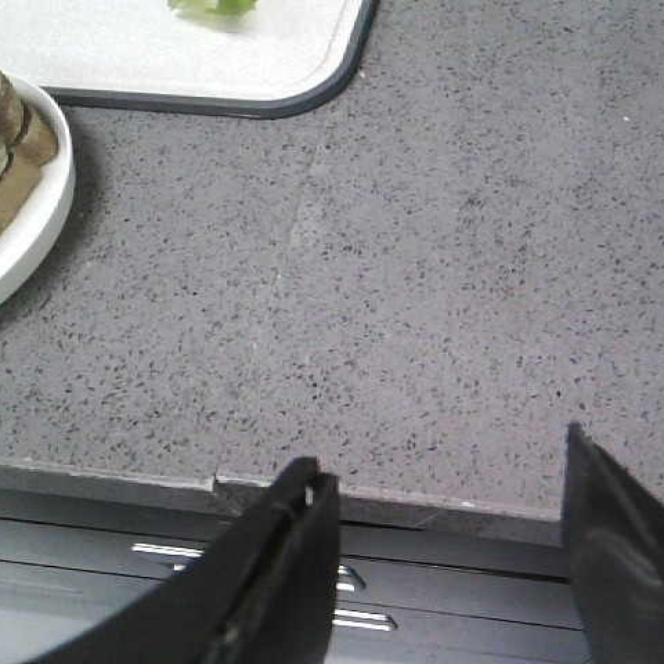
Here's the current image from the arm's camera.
(1) Should the end effector go left or right so it's aligned with the white cutting board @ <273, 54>?
Solution: Left.
(2) Sideways, where's the white plate @ <26, 241> compared to the fingertips?
Solution: Left 18.2 cm.
(3) Operator here: in the gripper camera, should I jog up or down to aim at the white cutting board?
Solution: Up.
